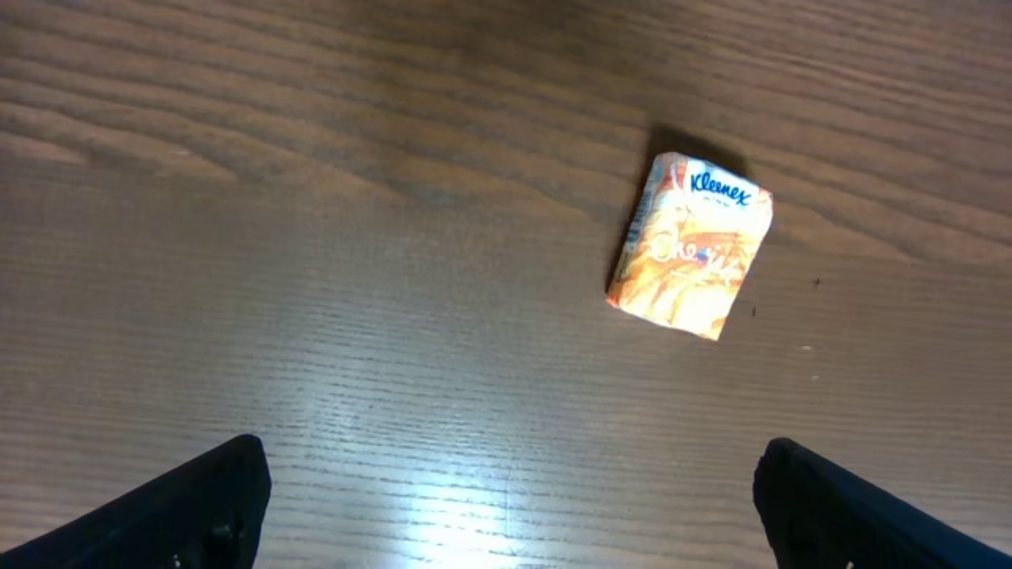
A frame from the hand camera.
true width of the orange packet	0.06 m.
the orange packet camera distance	0.23 m.
